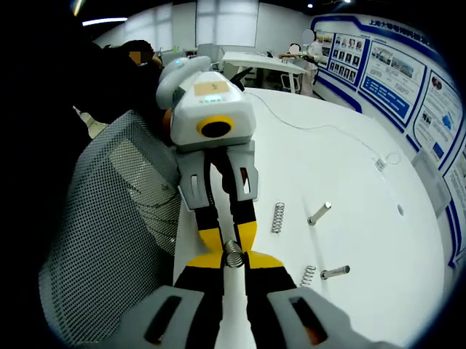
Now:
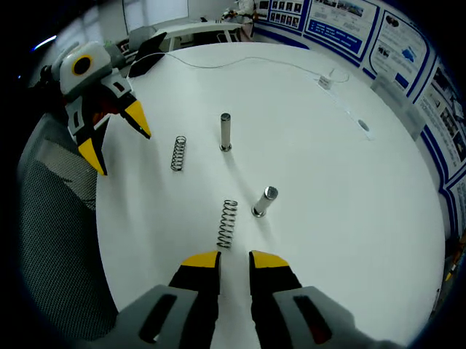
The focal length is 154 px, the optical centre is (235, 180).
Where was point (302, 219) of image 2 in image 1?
[347, 284]
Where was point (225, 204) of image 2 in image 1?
[307, 269]
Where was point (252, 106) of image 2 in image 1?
[331, 186]
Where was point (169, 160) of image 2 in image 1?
[269, 222]
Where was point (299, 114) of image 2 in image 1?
[361, 199]
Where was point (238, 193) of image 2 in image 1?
[315, 261]
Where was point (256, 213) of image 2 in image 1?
[323, 276]
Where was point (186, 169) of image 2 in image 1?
[281, 233]
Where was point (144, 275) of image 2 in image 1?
[226, 310]
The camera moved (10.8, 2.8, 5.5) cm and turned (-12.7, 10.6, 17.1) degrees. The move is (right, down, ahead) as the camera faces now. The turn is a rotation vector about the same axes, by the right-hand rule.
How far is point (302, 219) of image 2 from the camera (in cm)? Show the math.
In image 1: (347, 284)
Lens distortion: too large to triangulate
Depth ≈ 17.0 cm
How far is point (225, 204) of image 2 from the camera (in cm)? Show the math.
In image 1: (307, 269)
Lens distortion: too large to triangulate
Depth ≈ 17.3 cm
